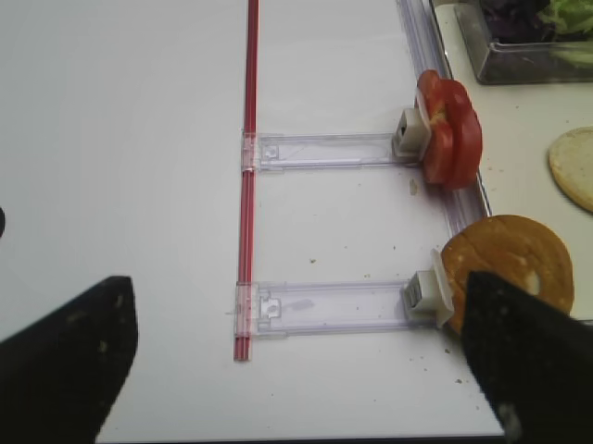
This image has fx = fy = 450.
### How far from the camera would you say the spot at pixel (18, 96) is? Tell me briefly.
It's 43.0 centimetres away.

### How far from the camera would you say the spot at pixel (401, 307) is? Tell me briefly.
It's 32.8 centimetres away.

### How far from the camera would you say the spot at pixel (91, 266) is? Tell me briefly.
It's 34.6 centimetres away.

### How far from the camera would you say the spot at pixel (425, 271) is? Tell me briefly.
It's 29.4 centimetres away.

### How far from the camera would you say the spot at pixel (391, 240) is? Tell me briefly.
It's 35.5 centimetres away.

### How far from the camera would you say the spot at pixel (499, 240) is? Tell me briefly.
It's 29.7 centimetres away.

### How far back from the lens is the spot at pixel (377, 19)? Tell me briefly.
I'd say 48.1 centimetres.

